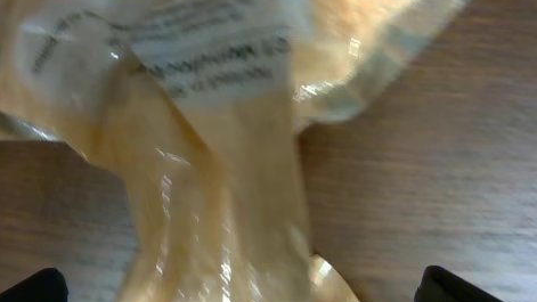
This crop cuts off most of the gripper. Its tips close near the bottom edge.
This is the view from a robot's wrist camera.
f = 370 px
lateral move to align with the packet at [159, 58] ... left 26 mm
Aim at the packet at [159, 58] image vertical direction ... up
